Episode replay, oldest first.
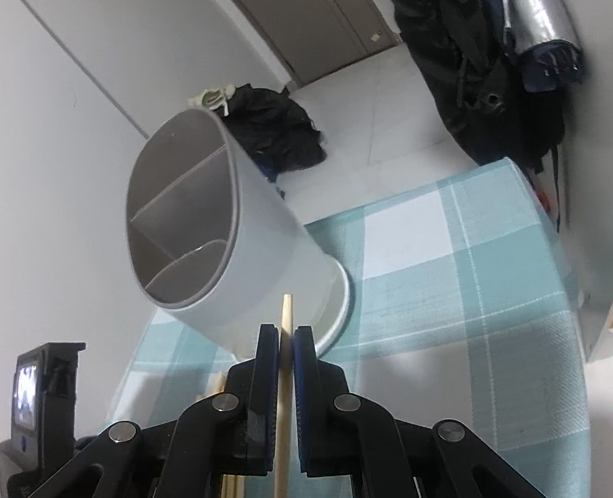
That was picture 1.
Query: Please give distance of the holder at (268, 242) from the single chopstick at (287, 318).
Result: Roughly 7.1 centimetres.
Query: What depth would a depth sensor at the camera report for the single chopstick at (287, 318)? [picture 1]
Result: Roughly 12.6 centimetres.
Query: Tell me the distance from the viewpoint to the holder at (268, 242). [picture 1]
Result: Roughly 18.9 centimetres.
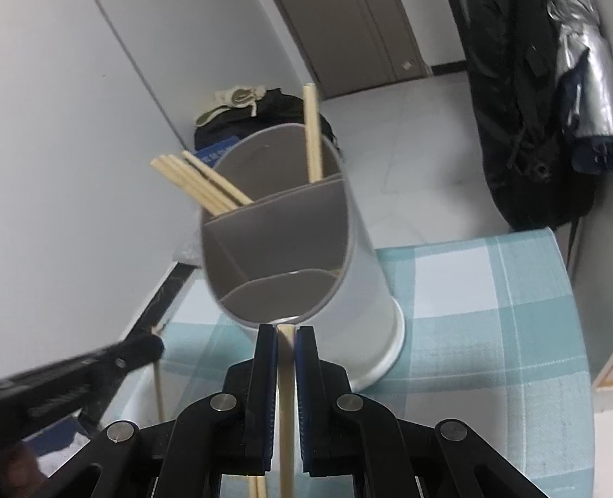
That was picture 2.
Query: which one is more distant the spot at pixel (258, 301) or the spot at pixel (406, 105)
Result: The spot at pixel (406, 105).
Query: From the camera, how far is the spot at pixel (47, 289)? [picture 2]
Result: Roughly 78.6 centimetres.
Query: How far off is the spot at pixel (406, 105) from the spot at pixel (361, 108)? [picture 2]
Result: Roughly 33.1 centimetres.
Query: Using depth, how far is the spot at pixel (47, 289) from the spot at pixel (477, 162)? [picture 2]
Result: Roughly 151.8 centimetres.
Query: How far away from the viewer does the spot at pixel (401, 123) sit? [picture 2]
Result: Roughly 159.5 centimetres.
